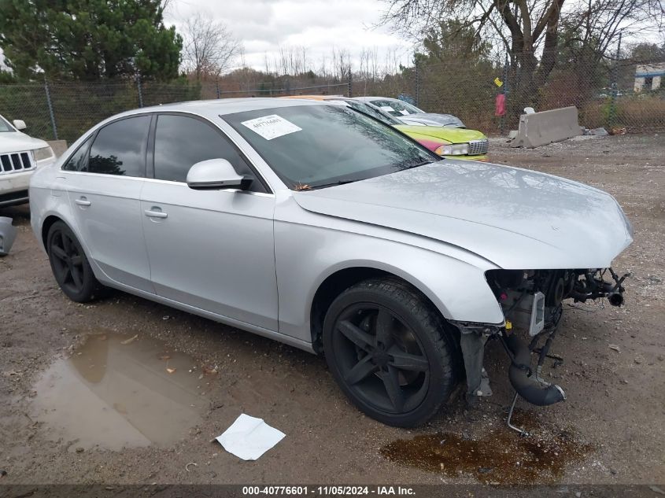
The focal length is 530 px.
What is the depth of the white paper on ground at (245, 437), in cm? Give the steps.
Endpoints: (228, 452), (263, 420)
Real size ≈ 24.9 cm
Size in the image = √((263 − 228)² + (452 − 420)²) = 47 px
Depth = focal length × real size ÷ size in the image = 530 × 24.9 ÷ 47 = 280.8 cm
